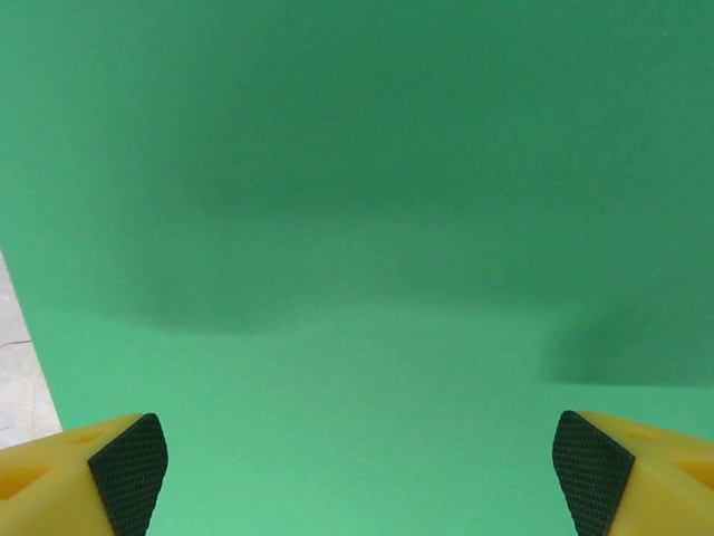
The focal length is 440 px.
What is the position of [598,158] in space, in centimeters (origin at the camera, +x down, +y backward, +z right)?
(-2.1, -8.3, 4.7)

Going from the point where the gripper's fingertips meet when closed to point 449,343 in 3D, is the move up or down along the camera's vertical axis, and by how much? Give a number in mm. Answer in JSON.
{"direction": "up", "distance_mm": 18}

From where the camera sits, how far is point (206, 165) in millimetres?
94

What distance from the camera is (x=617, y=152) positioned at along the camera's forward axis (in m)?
0.082

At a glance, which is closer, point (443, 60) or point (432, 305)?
point (443, 60)

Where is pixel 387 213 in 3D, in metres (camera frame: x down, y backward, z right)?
(-0.012, -0.093, 0.008)

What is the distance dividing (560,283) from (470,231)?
2.3 centimetres

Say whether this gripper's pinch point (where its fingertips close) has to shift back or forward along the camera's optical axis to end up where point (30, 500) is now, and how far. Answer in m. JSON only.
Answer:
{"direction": "back", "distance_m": 0.033}

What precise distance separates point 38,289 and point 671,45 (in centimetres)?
14.9

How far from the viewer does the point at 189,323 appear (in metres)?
0.112

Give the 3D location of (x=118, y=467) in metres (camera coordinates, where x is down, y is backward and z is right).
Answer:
(0.035, -0.078, -0.042)

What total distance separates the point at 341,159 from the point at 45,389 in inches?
4.46

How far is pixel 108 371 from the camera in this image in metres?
0.122

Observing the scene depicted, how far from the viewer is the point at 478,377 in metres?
0.106

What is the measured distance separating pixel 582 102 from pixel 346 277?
5.8cm

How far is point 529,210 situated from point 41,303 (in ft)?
0.404

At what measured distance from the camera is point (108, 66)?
0.289 ft

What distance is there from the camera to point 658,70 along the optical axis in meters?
0.076

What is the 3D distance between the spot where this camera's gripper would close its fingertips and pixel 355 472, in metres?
0.040

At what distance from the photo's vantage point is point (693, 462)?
0.069 m

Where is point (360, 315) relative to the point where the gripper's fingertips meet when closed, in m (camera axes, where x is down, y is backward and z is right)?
(-0.024, -0.011, 0.001)

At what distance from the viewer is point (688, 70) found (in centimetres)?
7.5

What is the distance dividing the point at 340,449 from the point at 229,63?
100 mm

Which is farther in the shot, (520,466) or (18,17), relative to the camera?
(520,466)

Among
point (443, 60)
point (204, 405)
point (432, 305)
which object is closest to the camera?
point (443, 60)

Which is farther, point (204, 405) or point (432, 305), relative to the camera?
point (204, 405)

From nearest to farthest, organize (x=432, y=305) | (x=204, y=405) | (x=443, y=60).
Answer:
(x=443, y=60), (x=432, y=305), (x=204, y=405)
